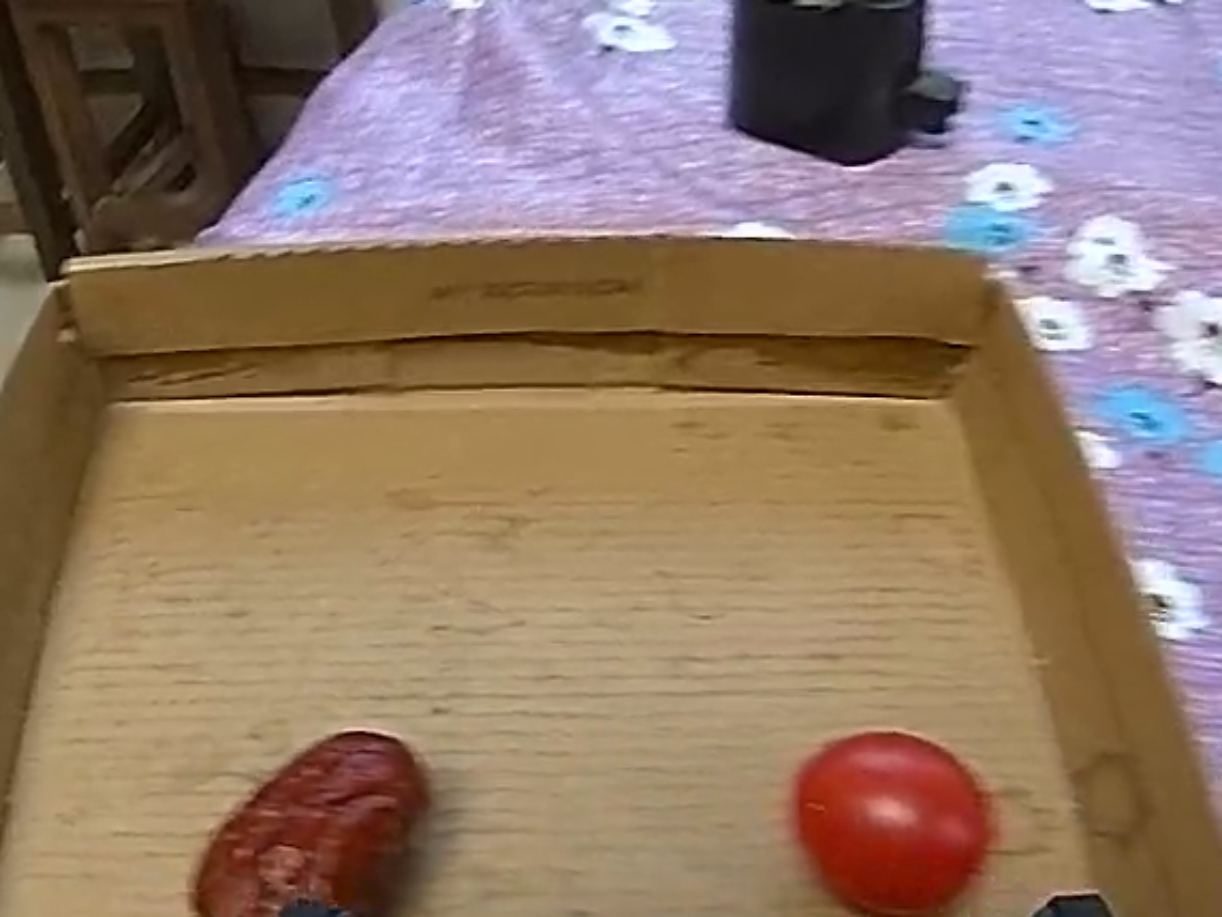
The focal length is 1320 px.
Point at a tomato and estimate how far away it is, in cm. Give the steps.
Location: (891, 821)
Edge pixels: (810, 757), (969, 890)
Apparent size = sqrt((969 - 810)**2 + (890 - 757)**2) = 207 px
Physical size ~ 3.3 cm
Depth = focal length * physical size / apparent size = 1320 * 3.3 / 207 = 21.0 cm
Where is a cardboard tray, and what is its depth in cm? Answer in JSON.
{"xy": [524, 293], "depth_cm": 26.7}
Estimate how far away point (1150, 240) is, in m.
0.341
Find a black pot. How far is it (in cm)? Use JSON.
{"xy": [834, 58], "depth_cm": 33.8}
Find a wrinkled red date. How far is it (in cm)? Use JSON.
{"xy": [310, 843], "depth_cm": 18.7}
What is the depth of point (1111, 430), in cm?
29.8
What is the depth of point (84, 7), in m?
1.093
